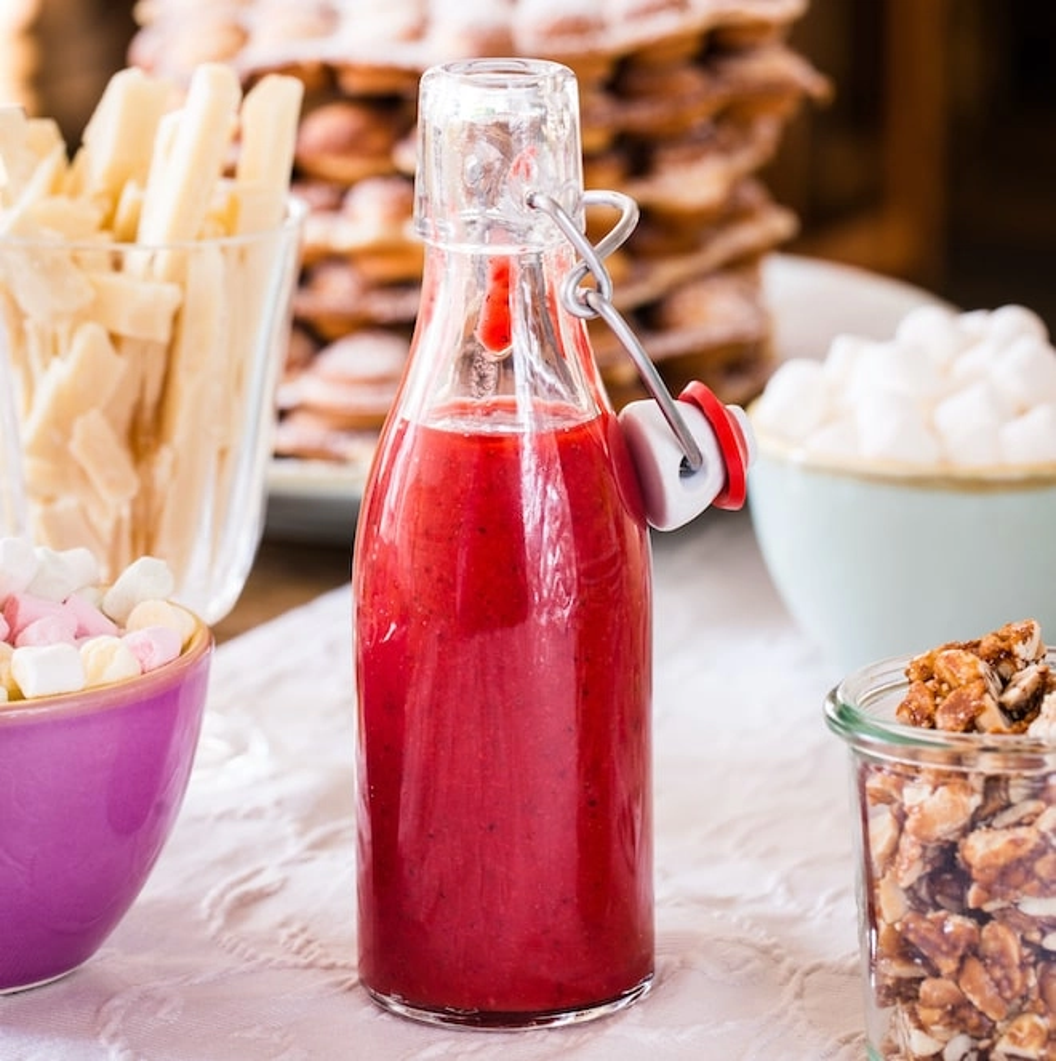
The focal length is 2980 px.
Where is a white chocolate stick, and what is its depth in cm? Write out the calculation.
Position in the image: (191, 159)
Edge pixels: (157, 244), (226, 66)
Size in pixels = √((226 - 157)² + (244 - 66)²) = 191 px
Actual size ≈ 4.7 cm
Depth = focal length × actual size / size in pixels = 2980 × 4.7 / 191 = 73.3 cm
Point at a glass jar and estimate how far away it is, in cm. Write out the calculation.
Position in the image: (506, 604)
Edge pixels: (498, 60), (506, 1020)
Size in pixels = √((506 - 498)² + (1020 - 60)²) = 960 px
Actual size ≈ 19.1 cm
Depth = focal length × actual size / size in pixels = 2980 × 19.1 / 960 = 59.3 cm
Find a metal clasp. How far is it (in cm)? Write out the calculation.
Position in the image: (605, 306)
Edge pixels: (551, 197), (692, 472)
Size in pixels = √((692 - 551)² + (472 - 197)²) = 309 px
Actual size ≈ 6.1 cm
Depth = focal length × actual size / size in pixels = 2980 × 6.1 / 309 = 58.8 cm
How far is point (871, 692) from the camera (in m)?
0.591
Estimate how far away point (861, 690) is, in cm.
58.9
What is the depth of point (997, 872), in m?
0.548
